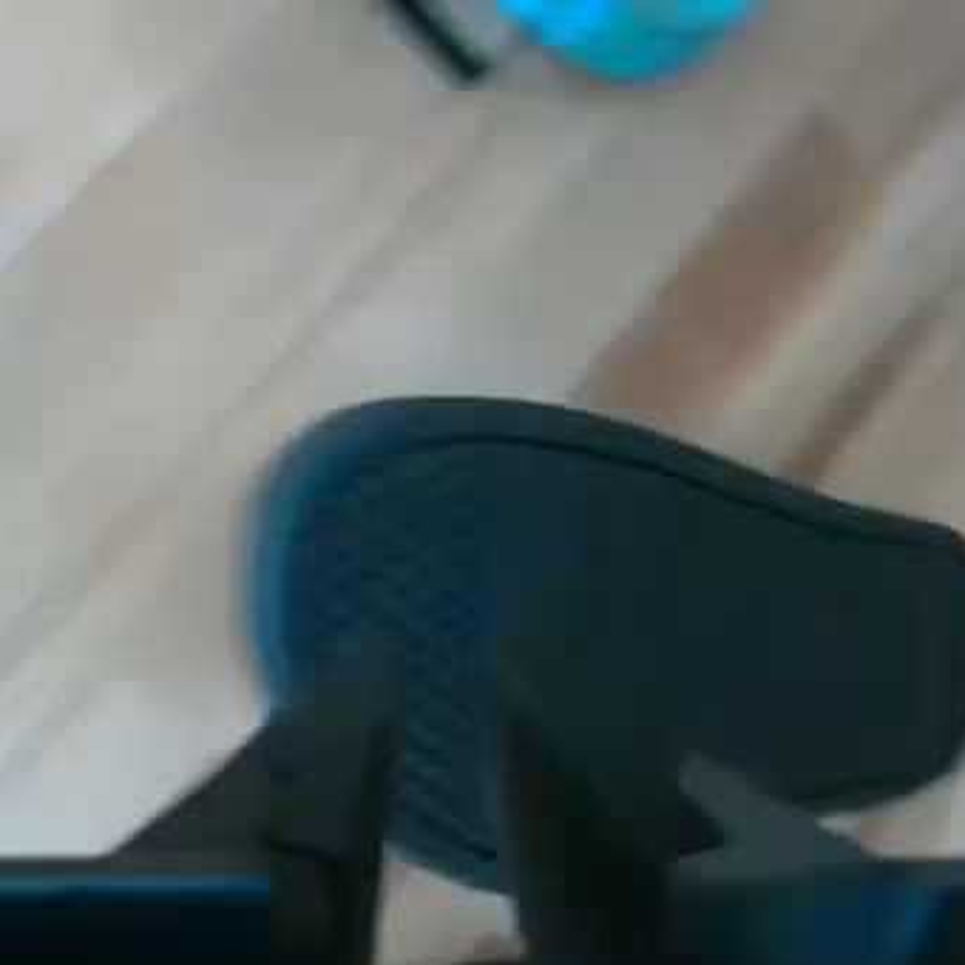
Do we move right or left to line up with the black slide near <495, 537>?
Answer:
right
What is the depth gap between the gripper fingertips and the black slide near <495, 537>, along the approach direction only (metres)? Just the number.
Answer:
0.101
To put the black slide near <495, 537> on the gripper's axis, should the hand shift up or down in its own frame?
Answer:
down
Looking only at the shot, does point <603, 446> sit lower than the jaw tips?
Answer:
no
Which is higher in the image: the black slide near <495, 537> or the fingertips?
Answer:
the black slide near <495, 537>
